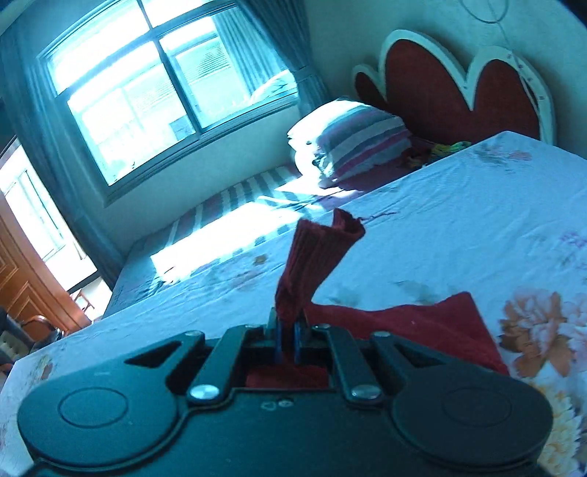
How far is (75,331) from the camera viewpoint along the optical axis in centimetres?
198.9

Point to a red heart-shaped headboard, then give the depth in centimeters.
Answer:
(459,92), 83.5 centimeters

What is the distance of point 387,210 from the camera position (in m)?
0.46

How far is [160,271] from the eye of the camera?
1.27 meters

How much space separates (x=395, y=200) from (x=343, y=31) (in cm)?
170.0

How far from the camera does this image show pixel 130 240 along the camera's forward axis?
6.089 ft

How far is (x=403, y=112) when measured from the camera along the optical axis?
4.291ft

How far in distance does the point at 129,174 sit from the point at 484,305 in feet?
6.95

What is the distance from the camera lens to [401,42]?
954mm

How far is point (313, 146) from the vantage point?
1.27 m

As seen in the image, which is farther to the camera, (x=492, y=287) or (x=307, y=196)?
(x=307, y=196)

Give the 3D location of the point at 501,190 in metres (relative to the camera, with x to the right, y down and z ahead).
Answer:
(0.371, -0.103, 0.358)

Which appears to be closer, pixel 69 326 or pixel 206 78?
pixel 206 78

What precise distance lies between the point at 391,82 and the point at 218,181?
1321mm

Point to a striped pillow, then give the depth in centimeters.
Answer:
[352,143], 116.4 centimeters

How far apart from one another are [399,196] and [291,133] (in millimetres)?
1289

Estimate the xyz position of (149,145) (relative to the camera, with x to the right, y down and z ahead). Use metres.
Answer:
(-1.040, -0.790, 1.768)

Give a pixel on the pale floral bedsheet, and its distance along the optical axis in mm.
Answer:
[477,228], 325 mm

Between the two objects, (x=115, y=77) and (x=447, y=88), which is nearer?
(x=447, y=88)

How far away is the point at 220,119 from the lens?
5.861ft

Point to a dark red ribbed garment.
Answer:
(422, 323)
